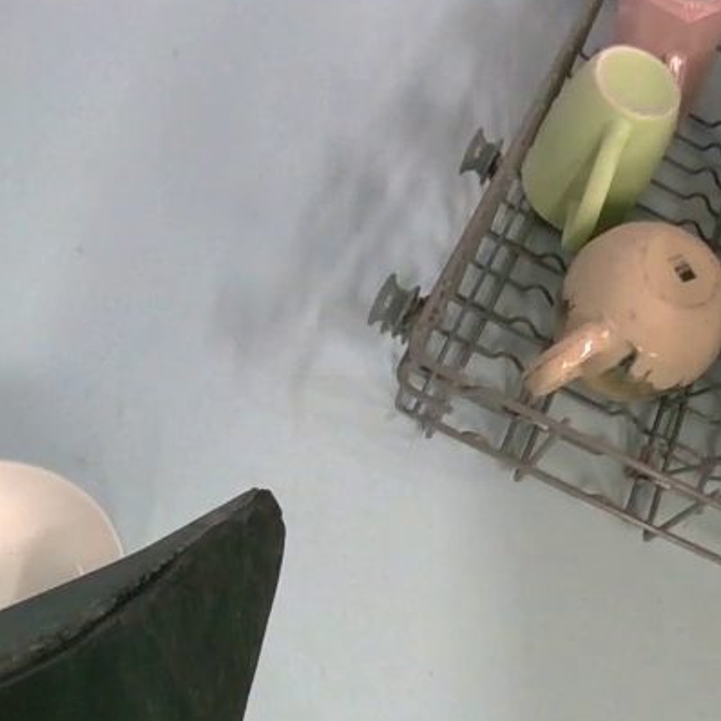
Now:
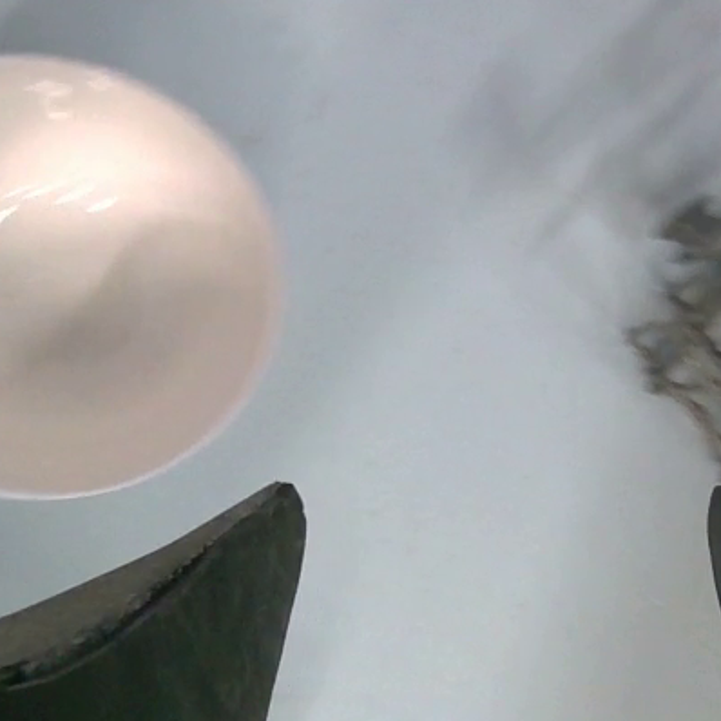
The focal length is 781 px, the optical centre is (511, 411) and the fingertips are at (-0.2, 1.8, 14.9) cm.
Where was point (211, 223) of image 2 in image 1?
[67, 522]
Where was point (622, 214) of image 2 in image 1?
[356, 333]
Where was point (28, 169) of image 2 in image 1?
out of view
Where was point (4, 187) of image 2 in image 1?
out of view
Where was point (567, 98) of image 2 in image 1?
[283, 283]
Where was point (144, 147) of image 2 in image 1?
out of view
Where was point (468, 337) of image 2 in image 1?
[279, 470]
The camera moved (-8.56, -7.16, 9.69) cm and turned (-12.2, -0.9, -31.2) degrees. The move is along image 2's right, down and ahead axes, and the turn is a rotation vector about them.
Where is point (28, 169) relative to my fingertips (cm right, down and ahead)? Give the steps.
Match in image 1: out of view, so can't triangulate
Depth by eye ≈ 22.6 cm
Right of the camera ≈ -14.1 cm
Down from the camera ≈ -7.1 cm
From the fingertips = (right, down, depth) − fingertips = (-14.1, -7.1, 22.6) − (-0.2, 1.8, 14.9) = (-13.9, -8.9, 7.7) cm
Between the fingers? no
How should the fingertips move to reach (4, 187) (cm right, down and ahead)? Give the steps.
Match in image 1: out of view, so can't triangulate
Depth by eye ≈ 22.6 cm
Right of the camera ≈ -14.8 cm
Down from the camera ≈ -6.6 cm
From the fingertips = (right, down, depth) − fingertips = (-14.8, -6.6, 22.6) − (-0.2, 1.8, 14.9) = (-14.6, -8.4, 7.7) cm
Between the fingers? no
